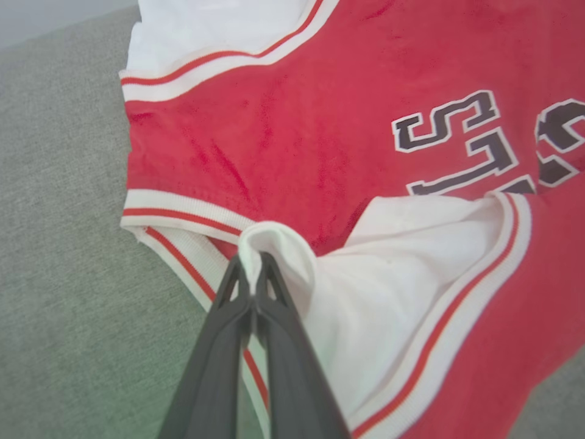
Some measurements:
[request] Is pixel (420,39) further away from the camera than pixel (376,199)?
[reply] Yes
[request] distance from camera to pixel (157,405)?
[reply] ~4.9 inches
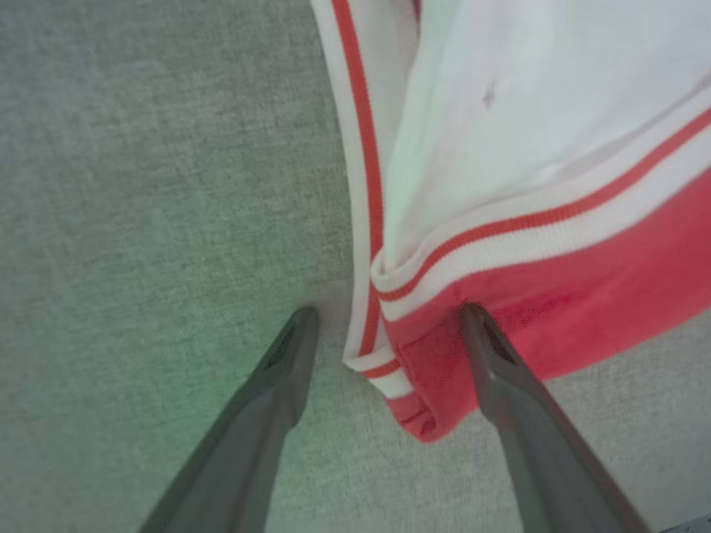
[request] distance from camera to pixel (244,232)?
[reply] ~3.6 inches
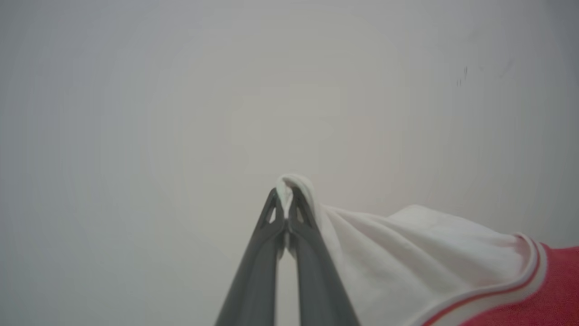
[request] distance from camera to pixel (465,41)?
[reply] ~13.5 inches
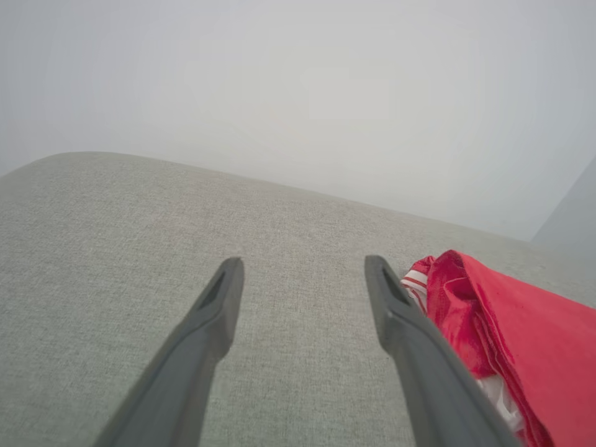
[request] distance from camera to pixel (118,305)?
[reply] ~8.4 inches
